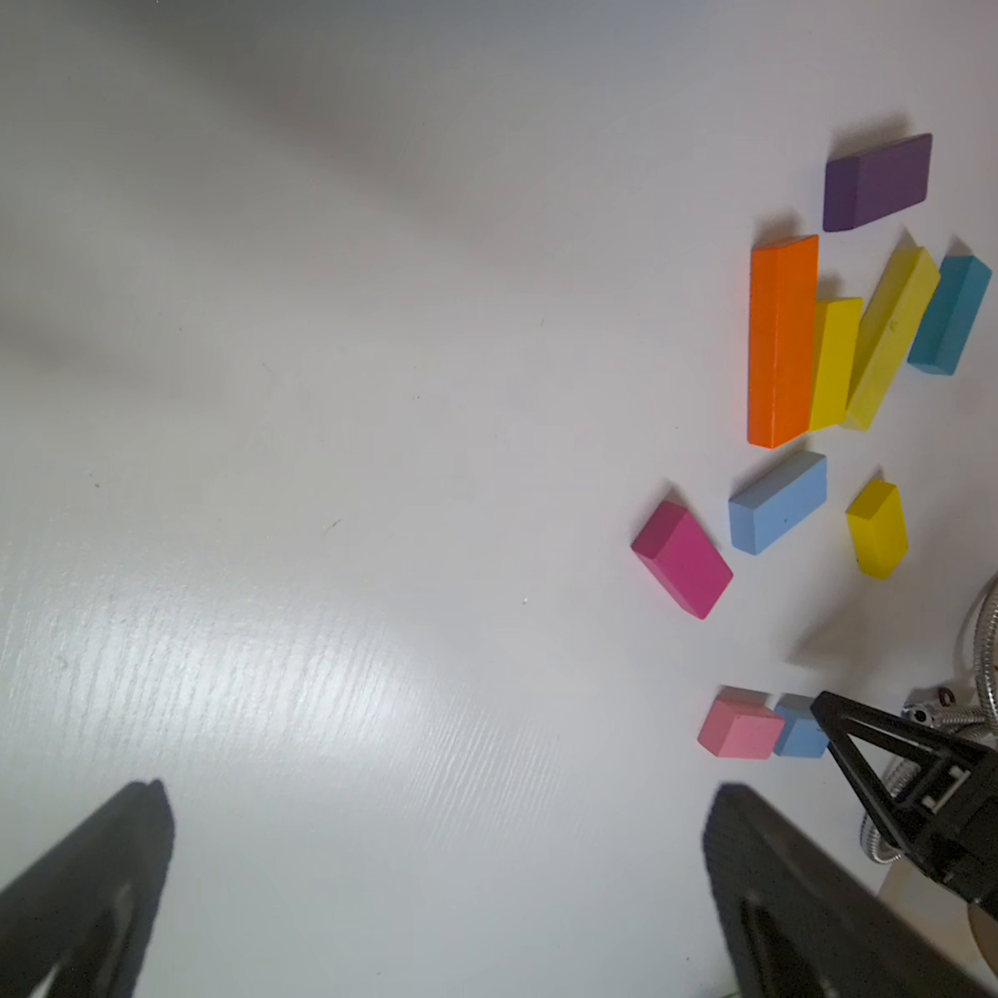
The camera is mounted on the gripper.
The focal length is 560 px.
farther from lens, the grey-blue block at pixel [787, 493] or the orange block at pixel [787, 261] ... grey-blue block
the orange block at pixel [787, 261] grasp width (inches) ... 1.2
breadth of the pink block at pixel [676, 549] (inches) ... 1.3
